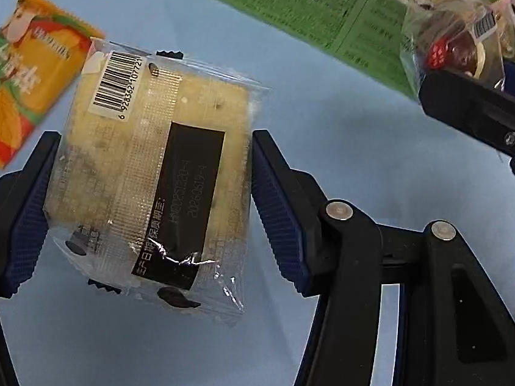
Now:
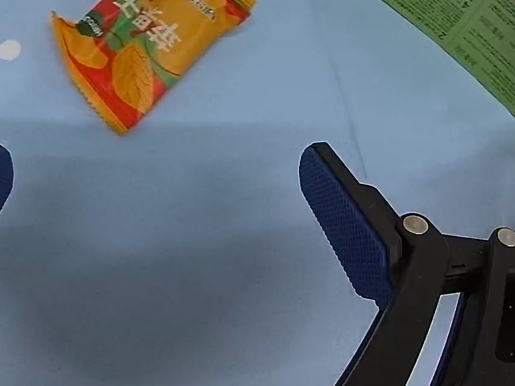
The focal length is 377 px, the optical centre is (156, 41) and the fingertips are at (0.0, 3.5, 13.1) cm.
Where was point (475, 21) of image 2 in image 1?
[360, 26]
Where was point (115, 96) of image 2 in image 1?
out of view
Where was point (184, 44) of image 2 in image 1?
[43, 83]
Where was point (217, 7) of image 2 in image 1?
[71, 46]
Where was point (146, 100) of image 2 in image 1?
[16, 137]
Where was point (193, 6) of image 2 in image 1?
[49, 48]
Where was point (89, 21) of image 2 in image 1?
out of view
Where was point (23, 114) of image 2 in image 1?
out of view
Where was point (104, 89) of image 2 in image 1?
out of view
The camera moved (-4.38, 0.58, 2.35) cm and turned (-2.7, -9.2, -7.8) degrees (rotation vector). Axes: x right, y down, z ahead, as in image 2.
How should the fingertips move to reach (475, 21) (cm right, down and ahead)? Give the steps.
In image 1: (360, 26)
Lens distortion: too large to triangulate
Depth ≈ 17.5 cm
Right of the camera ≈ 20.3 cm
Down from the camera ≈ -1.3 cm
Offset = (right, down, depth) - fingertips = (20.3, -1.3, 17.5) - (0.0, 3.5, 13.1) = (20.3, -4.8, 4.4) cm
Is that point where the fingertips would close? no
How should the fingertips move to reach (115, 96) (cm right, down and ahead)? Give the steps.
In image 1: out of view, so can't triangulate
Depth ≈ 17.5 cm
Right of the camera = (x - centre x) · depth / focal length = (115 - 156) · 17.5 / 377 = -1.9 cm
Down from the camera = (y - centre y) · depth / focal length = (96 - 41) · 17.5 / 377 = 2.6 cm
Offset = (right, down, depth) - fingertips = (-1.9, 2.6, 17.5) - (0.0, 3.5, 13.1) = (-1.9, -0.9, 4.4) cm
Is that point where the fingertips would close? no
